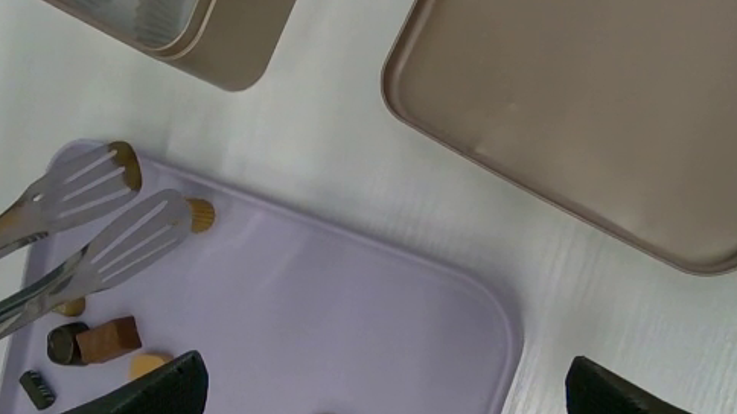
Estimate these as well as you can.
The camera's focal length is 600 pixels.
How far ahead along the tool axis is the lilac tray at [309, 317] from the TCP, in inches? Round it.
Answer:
4in ahead.
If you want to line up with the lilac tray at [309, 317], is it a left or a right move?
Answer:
It's left for the lilac tray at [309, 317].
